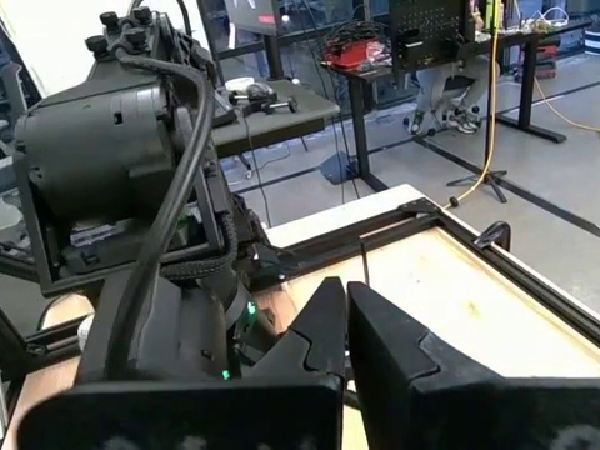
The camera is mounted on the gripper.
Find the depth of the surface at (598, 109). Approx. 328.0 cm.
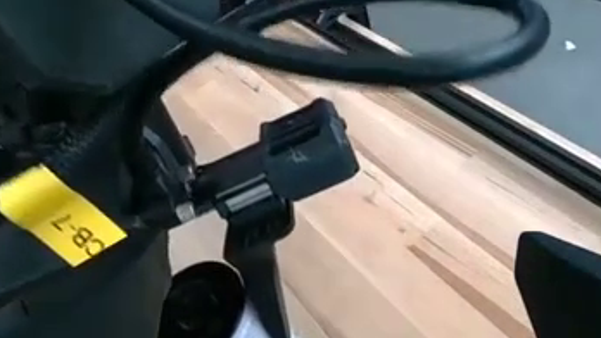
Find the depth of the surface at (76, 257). Approx. 15.9 cm.
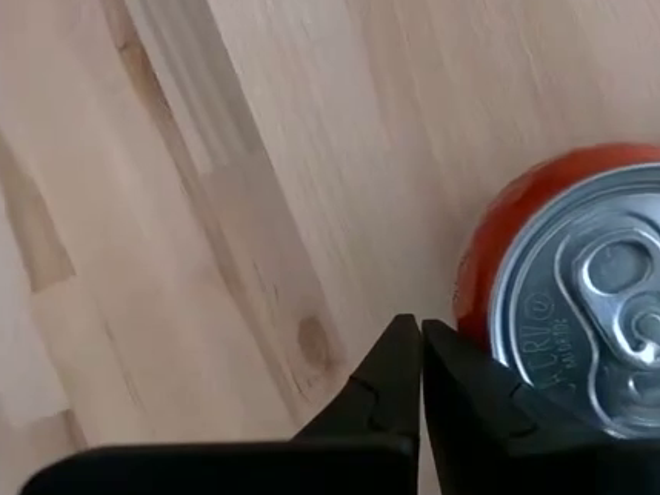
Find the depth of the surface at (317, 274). Approx. 22.0 cm.
